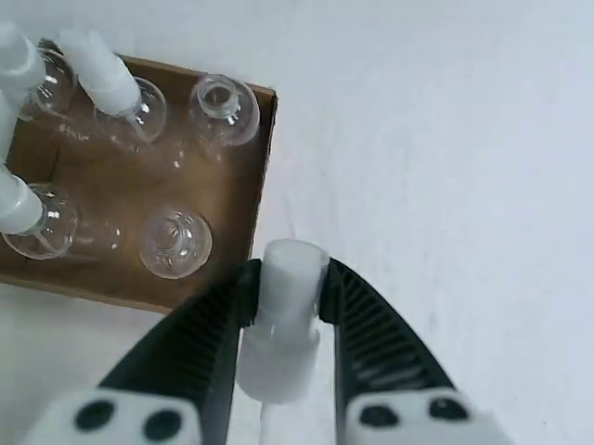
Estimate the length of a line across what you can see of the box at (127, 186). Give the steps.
Physical size ≈ 18.0 cm
Endpoints: (11, 170), (258, 205)
Size in the image = sqrt((258 - 11)^2 + (205 - 170)^2) = 249 px
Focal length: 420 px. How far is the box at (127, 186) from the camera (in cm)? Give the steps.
Depth = focal length * physical size / size in the image = 420 * 18.0 / 249 = 30.4 cm
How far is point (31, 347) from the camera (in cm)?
29.3
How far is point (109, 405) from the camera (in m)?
0.07
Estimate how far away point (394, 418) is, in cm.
7.5
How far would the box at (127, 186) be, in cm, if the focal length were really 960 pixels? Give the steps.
Depth = focal length * physical size / size in the image = 960 * 18.0 / 249 = 69.4 cm
